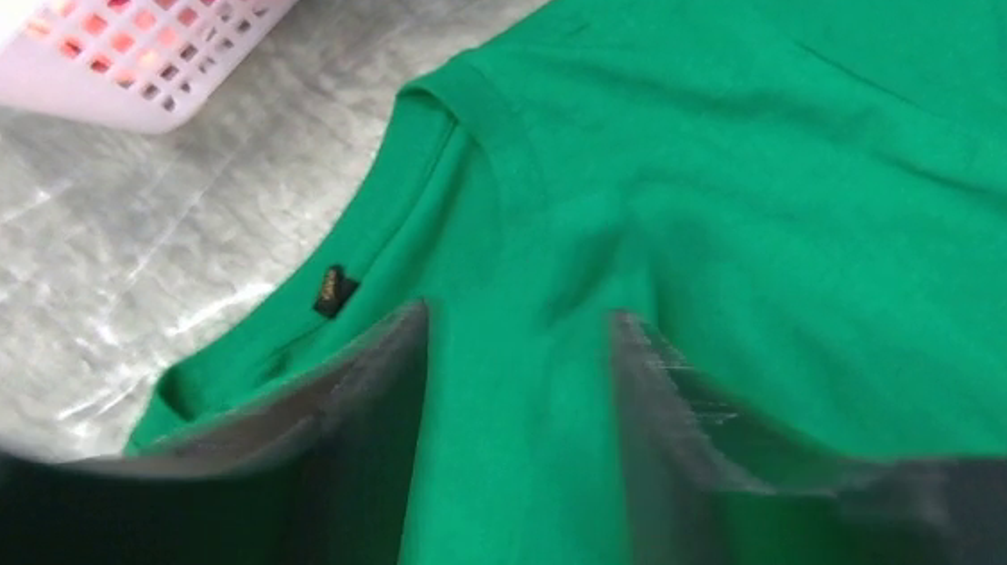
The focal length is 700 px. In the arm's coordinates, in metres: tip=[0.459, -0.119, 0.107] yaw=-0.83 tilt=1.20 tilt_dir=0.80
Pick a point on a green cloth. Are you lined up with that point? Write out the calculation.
Green cloth: at (814, 136)
Where the gripper would land if it went straight down: (573, 373)
Gap right in the image ≈ 0.084 m
Gap up in the image ≈ 0.078 m
Image right, in the arm's axes = (cos(yaw), sin(yaw)) = (cos(-0.83), sin(-0.83)) = (0.675, -0.738)
Image up, in the arm's axes = (-sin(yaw), cos(yaw)) = (0.738, 0.675)
Move = gap right × image right + gap up × image up = 0.084 × (0.675, -0.738) + 0.078 × (0.738, 0.675) = (0.114, -0.009) m
New position = tip + move = (0.459, -0.119) + (0.114, -0.009) = (0.573, -0.128) m
Distance to move = √(0.114² + (-0.009)²) = 0.114 m
Lined up (within 0.02 m)? 0.114 ≥ 0.02, so no
